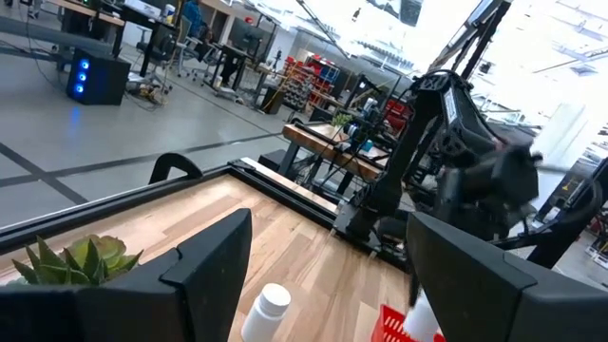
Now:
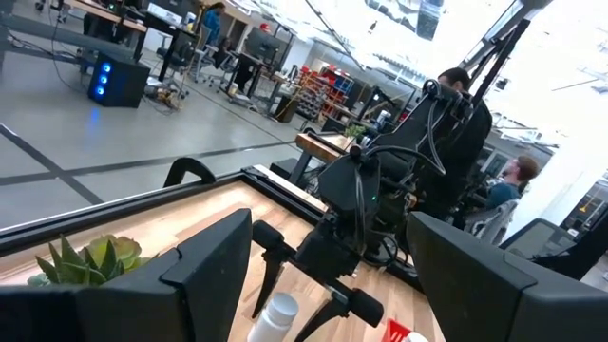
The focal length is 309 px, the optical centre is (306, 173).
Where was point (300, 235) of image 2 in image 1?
[290, 225]
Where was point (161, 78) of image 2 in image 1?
[142, 73]
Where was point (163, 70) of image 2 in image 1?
[145, 65]
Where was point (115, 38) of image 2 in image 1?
[92, 33]
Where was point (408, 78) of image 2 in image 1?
[393, 65]
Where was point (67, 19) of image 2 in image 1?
[40, 14]
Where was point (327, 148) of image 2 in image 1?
[314, 138]
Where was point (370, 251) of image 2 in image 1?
[361, 238]
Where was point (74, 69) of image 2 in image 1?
[51, 67]
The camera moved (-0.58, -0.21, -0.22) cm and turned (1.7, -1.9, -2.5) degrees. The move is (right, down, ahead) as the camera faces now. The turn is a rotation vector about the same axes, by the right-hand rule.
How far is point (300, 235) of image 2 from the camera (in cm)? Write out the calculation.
Match in image 1: (290, 225)
Lens distortion: small
With the camera's turn undone = (290, 225) rotated by (-1.7, 1.9, 2.5) degrees = (298, 234)
Disparity in x = 298 - 300 = -2 px, too small to triangulate
Depth ≈ 69.3 cm
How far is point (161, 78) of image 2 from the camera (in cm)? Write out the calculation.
Match in image 1: (142, 73)
Lens distortion: small
With the camera's turn undone = (142, 73) rotated by (-1.7, 1.9, 2.5) degrees = (161, 78)
Disparity in x = 161 - 161 = 0 px, too small to triangulate
Depth ≈ 402.7 cm
